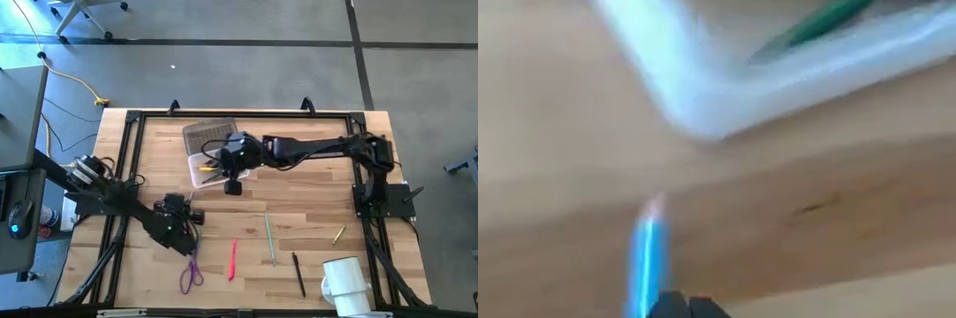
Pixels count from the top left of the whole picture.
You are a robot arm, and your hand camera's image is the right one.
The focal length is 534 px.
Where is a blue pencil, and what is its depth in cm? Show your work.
Pixel: (646, 254)
Edges: (628, 273), (669, 278)
Apparent size = sqrt((669 - 628)^2 + (278 - 273)^2) = 41 px
Real size: about 1.0 cm
Distance from the camera = focal length * real size / apparent size = 534 * 1.0 / 41 = 13.0 cm
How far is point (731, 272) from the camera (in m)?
0.135
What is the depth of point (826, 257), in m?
0.141
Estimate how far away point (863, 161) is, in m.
0.158
